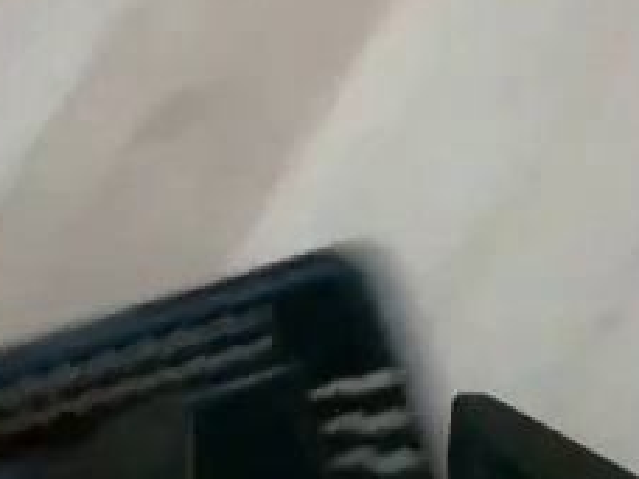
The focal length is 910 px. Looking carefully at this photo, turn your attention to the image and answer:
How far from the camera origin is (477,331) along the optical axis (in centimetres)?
19.3

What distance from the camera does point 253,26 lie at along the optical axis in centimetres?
19.8

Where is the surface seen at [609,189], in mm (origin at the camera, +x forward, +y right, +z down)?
(201, 61, -11)

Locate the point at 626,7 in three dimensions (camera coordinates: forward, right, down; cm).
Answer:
(20.7, 6.7, -5.1)

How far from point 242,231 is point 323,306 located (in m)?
0.054

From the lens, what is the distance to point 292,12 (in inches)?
7.86

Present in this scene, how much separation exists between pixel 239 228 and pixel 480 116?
57 mm

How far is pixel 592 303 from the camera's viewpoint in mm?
197

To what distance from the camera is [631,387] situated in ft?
0.639

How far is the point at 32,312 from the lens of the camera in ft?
0.604

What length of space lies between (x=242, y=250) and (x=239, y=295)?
0.056 metres

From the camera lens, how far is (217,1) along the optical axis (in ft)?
0.651

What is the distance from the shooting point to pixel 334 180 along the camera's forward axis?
0.640 ft

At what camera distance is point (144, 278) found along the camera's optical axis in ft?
0.616

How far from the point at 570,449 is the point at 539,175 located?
4.61 inches

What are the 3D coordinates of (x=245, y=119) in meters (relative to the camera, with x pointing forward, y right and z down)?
(0.195, -0.016, -0.026)

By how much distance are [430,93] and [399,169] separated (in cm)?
1.8
